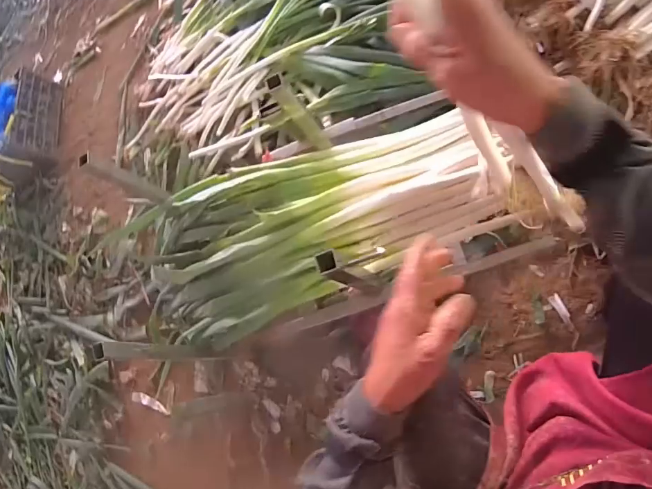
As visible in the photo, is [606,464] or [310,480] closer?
[606,464]

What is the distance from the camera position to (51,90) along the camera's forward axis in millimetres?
1458

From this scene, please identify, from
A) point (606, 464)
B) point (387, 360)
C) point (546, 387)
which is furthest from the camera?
point (546, 387)

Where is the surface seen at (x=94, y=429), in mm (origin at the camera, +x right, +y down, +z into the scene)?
(-731, 584, 1109)

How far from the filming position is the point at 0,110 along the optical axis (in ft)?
4.077

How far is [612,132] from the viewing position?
20.3 centimetres

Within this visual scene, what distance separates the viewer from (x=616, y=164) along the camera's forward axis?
20.7 centimetres

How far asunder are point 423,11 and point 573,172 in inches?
5.29

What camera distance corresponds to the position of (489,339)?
0.786m

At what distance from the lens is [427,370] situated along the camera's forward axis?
31.7 cm

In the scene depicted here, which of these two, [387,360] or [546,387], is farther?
[546,387]

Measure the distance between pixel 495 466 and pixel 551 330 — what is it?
0.404 m

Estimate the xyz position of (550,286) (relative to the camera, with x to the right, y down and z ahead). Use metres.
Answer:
(0.442, 0.083, 0.757)

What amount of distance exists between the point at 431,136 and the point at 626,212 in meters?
0.542

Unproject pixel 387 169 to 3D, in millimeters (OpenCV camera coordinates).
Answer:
(104, -125, 705)

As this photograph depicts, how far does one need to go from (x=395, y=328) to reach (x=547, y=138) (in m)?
0.188

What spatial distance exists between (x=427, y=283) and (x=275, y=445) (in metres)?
0.733

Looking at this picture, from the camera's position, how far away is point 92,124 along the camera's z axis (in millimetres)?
1358

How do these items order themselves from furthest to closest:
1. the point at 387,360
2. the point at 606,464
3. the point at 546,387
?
the point at 546,387 > the point at 387,360 > the point at 606,464

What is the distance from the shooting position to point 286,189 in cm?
75.3

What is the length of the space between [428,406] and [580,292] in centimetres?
52.0

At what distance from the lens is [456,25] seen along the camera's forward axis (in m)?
0.216
